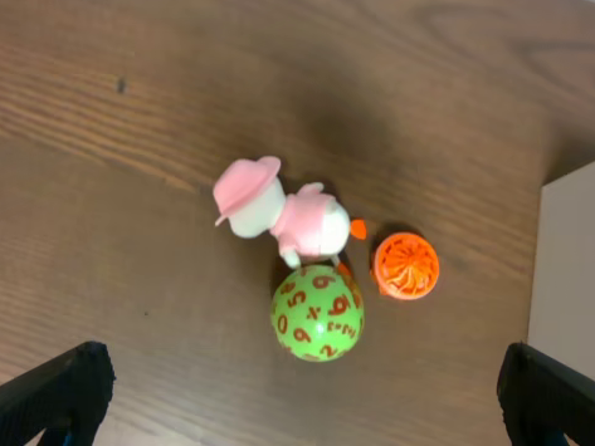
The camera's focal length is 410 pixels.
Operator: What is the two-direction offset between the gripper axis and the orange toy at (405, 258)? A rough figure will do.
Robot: Move 8 centimetres to the right and 10 centimetres down.
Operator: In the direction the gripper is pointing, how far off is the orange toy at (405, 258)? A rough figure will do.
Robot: 20 centimetres or so.
